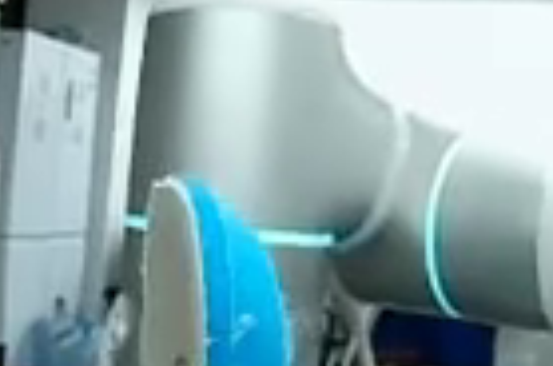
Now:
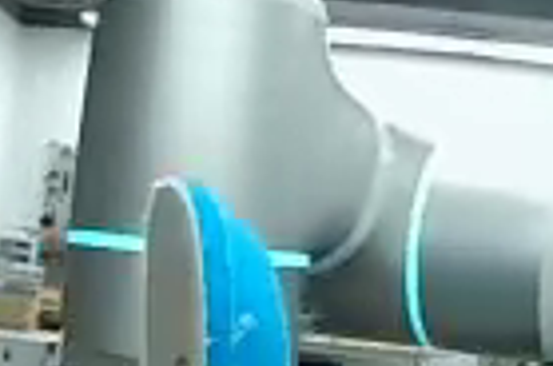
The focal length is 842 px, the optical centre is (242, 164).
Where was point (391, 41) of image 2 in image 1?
out of view
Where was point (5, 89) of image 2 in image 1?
hidden
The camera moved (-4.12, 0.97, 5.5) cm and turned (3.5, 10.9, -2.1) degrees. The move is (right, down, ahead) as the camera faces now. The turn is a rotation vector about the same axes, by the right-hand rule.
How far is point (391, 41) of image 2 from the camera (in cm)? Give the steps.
Same point in image 1: out of view, so can't triangulate
Depth ≈ 499.5 cm
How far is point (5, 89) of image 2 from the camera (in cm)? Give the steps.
Same point in image 1: hidden, so can't triangulate
Depth ≈ 527.2 cm
